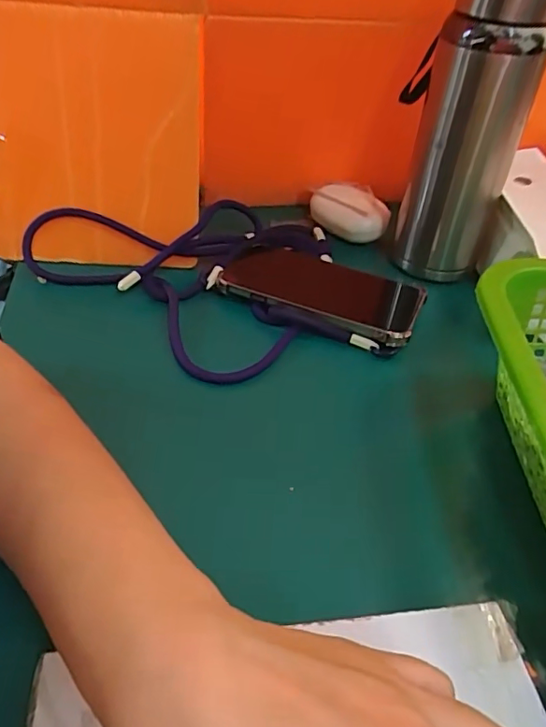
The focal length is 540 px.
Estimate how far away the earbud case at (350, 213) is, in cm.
54.3
